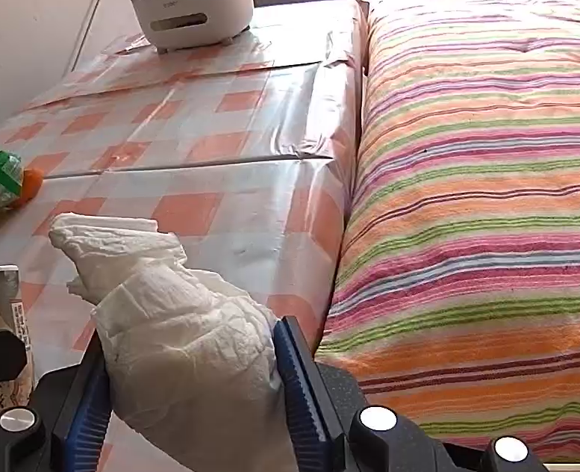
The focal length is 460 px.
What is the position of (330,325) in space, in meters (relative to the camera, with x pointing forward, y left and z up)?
(0.293, -0.027, -0.057)

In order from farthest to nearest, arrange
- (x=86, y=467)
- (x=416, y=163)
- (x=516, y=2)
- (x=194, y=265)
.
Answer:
(x=516, y=2) > (x=416, y=163) > (x=194, y=265) > (x=86, y=467)

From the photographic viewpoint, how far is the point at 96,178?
430 millimetres

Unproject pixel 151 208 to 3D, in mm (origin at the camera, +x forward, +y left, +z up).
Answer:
(369, 114, 23)

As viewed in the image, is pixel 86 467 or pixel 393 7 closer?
pixel 86 467

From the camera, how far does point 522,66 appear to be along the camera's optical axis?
1.568ft

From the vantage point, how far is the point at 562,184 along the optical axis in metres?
0.30

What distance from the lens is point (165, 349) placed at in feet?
0.30

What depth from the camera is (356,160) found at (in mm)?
453

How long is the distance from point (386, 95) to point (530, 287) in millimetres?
327

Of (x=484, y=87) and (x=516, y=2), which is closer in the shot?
(x=484, y=87)

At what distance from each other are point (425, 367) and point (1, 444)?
0.21m

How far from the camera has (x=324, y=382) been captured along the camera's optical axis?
0.308ft

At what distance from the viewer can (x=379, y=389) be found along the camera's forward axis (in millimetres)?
238

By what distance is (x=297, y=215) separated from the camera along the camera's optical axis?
13.15 inches

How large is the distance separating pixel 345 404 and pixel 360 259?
0.24 meters

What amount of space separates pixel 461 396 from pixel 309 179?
0.21 meters

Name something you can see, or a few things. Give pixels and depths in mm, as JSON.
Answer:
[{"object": "crumpled white tissue wad", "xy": [184, 350], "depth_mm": 91}]
